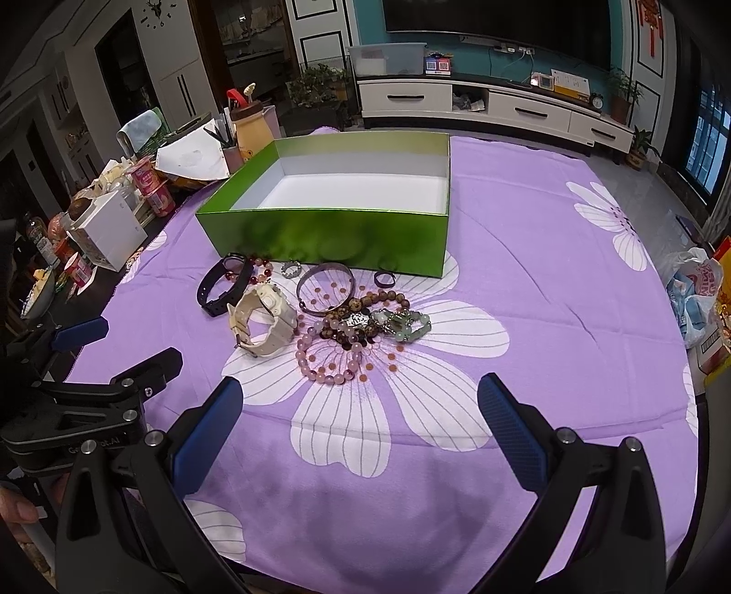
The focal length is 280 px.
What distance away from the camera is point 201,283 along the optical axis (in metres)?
0.279

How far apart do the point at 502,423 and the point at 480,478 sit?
10.9 centimetres

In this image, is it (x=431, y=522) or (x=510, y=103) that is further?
(x=510, y=103)

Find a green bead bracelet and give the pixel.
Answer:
(405,326)

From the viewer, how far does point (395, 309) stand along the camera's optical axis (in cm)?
25.0

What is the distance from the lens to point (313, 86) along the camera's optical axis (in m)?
1.548

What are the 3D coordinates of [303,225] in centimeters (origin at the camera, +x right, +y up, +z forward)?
(-5.4, 6.7, 25.3)

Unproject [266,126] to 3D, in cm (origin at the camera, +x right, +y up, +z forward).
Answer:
(-17.2, 31.0, 42.3)

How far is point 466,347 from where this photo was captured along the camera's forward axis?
0.217m

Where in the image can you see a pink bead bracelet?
(327, 360)

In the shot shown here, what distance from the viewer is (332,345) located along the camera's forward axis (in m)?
0.236

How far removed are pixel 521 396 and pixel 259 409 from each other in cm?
20.8

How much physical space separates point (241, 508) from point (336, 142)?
1.481 ft

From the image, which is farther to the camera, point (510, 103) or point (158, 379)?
point (510, 103)

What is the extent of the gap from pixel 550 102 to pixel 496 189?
1692 millimetres

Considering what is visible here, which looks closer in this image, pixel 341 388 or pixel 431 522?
pixel 431 522

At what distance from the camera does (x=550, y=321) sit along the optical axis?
217 millimetres

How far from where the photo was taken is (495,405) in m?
0.091

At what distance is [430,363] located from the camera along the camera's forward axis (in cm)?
21.3
